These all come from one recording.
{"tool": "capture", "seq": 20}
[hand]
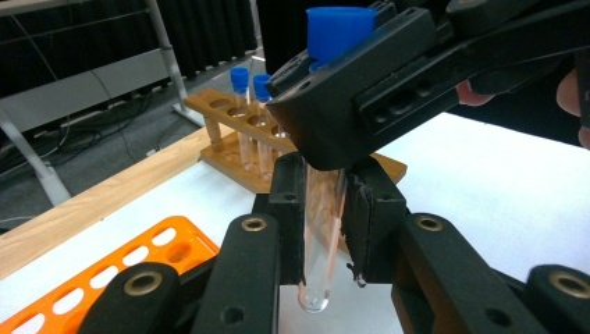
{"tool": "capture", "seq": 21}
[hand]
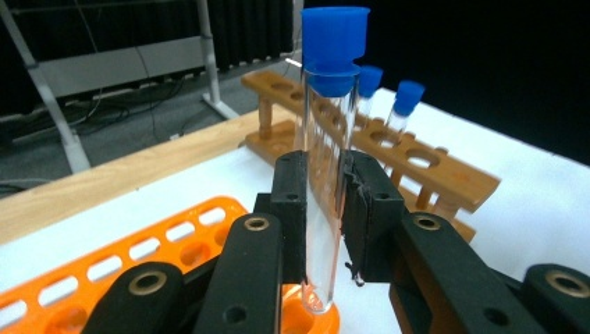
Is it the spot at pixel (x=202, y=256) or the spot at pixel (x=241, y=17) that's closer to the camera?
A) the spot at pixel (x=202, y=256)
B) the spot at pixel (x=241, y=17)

A

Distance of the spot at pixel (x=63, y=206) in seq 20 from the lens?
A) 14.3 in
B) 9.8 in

A

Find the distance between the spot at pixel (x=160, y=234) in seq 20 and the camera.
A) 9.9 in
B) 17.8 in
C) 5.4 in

A

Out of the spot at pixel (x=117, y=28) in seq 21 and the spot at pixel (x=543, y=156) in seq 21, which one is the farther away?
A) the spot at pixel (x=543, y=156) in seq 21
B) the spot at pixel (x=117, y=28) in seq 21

B

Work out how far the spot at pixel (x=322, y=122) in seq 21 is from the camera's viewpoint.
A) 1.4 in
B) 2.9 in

B

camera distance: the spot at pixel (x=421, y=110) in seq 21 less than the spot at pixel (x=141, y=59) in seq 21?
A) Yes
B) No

A

